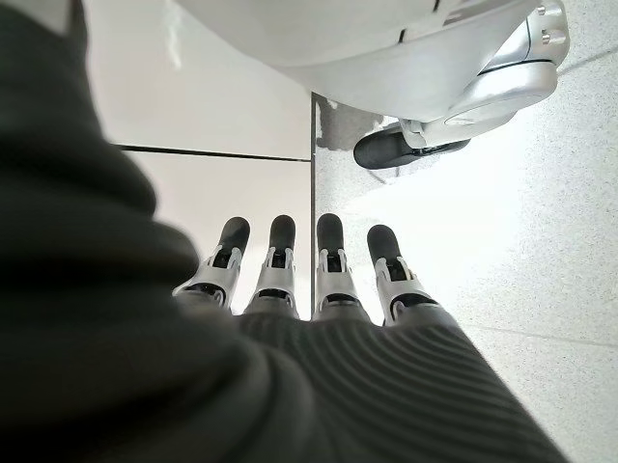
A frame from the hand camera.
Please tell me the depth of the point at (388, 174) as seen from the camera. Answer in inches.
approximately 22.1 inches
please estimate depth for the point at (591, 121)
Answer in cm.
approximately 48.8 centimetres
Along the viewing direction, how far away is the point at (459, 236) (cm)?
approximately 54.2 centimetres
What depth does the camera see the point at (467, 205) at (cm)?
approximately 53.4 centimetres
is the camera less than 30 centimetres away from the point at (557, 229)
no
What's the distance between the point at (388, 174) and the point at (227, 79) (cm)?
approximately 36.7 centimetres
